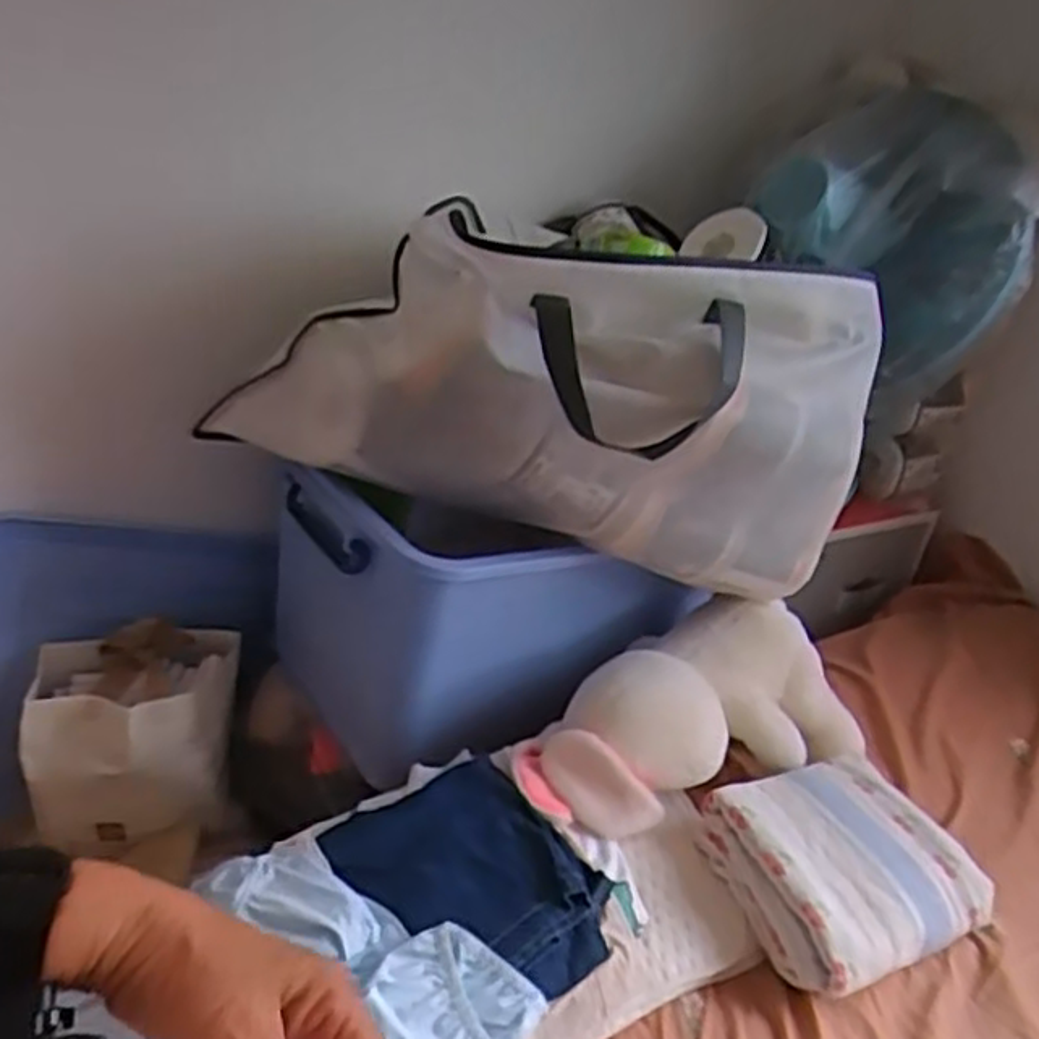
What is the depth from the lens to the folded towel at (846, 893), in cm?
92.0
